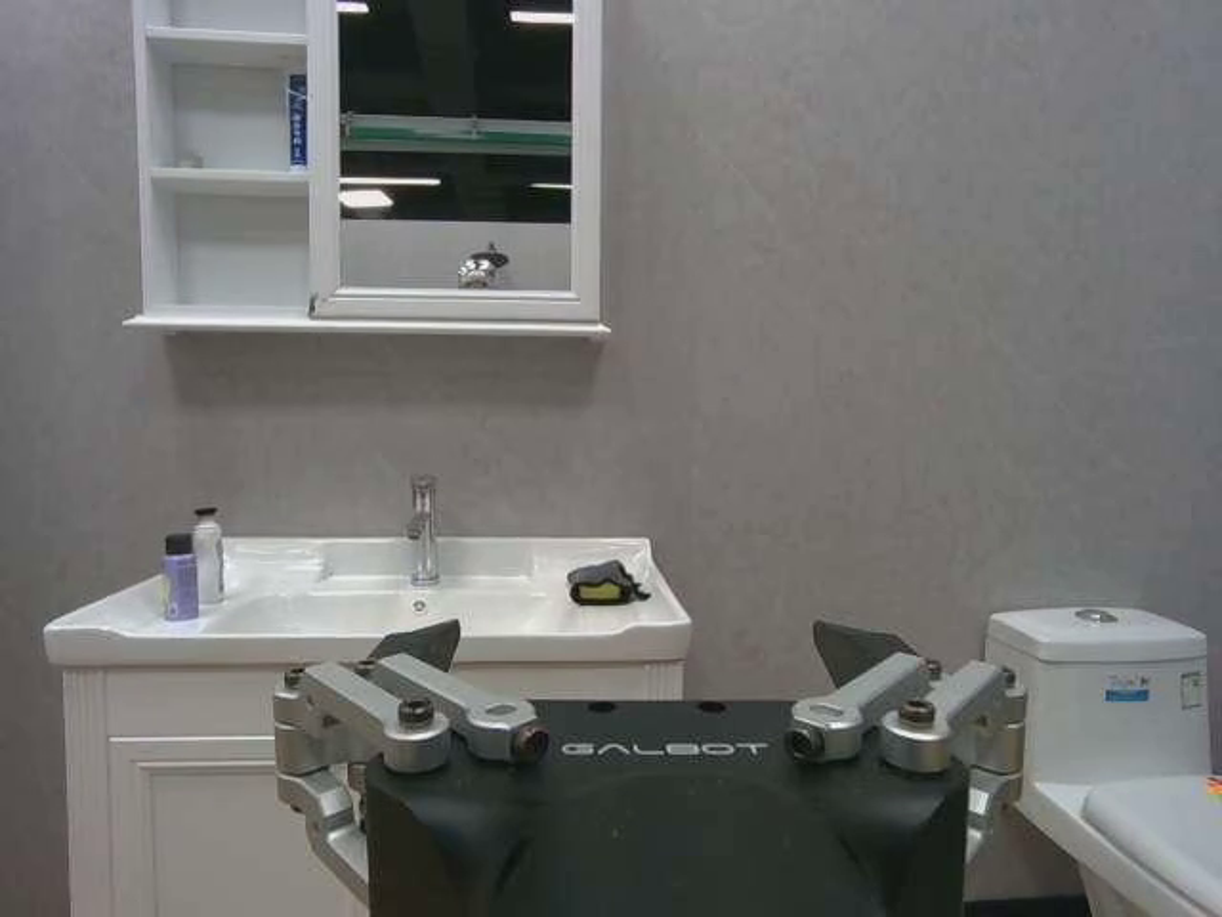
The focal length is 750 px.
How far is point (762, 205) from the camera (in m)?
1.372
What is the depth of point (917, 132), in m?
1.381
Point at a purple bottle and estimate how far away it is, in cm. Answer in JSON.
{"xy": [180, 581], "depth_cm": 104.9}
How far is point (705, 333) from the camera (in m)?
1.383
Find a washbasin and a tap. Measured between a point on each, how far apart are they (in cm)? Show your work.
Washbasin: at (308, 600), depth ≈ 123.9 cm
Tap: at (422, 530), depth ≈ 128.5 cm
Difference across the image ≈ 21.5 cm
Depth difference = 128.5 − 123.9 = 4.6 cm
Straight-line distance = √(difference across the image² + depth difference²) = √(21.5² + 4.6²) = 22.0 cm
